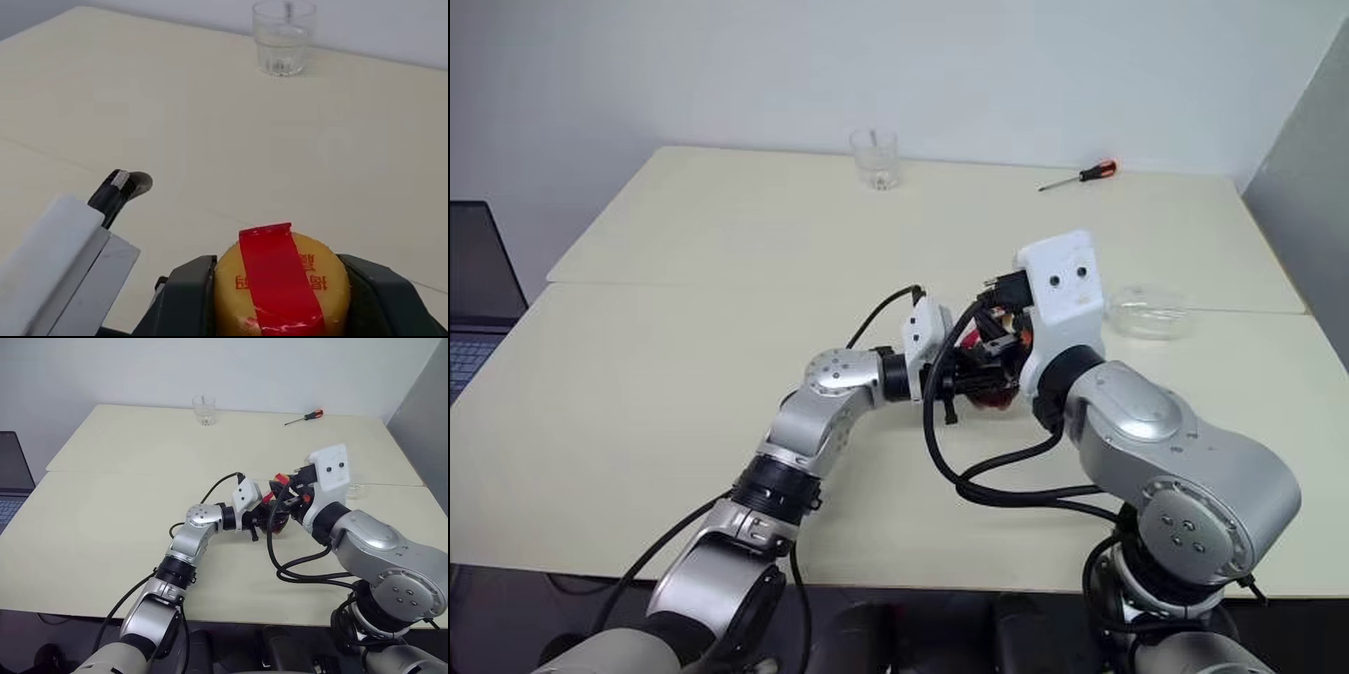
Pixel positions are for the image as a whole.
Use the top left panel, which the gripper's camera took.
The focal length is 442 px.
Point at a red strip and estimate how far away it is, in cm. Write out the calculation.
Position in the image: (281, 278)
Endpoints: (250, 292), (306, 277)
Size in the image = √((306 − 250)² + (292 − 277)²) = 58 px
Real size ≈ 1.1 cm
Depth = focal length × real size / size in the image = 442 × 1.1 / 58 = 8.4 cm
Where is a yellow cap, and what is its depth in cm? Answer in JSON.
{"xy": [279, 313], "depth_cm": 7.7}
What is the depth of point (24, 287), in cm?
10.9
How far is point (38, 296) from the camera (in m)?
0.11
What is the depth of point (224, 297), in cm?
8.2
